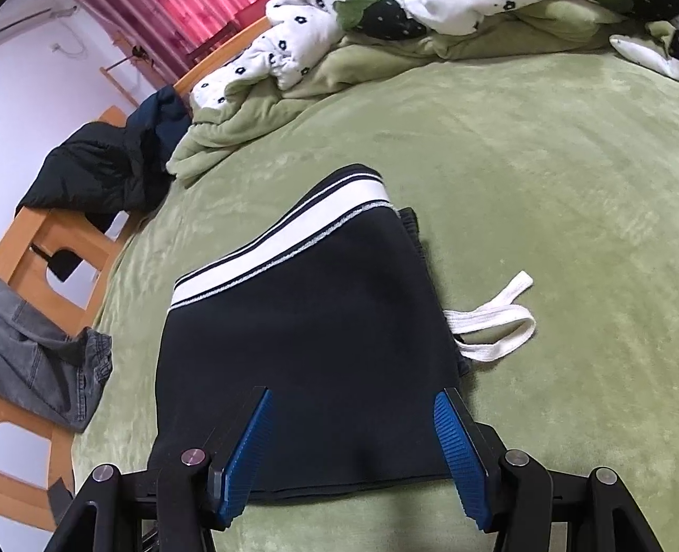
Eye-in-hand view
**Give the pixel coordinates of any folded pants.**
(307, 337)

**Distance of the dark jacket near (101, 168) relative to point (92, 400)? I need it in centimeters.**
Approximately 64.3 cm.

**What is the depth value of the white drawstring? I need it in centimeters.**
Approximately 20.8 cm.

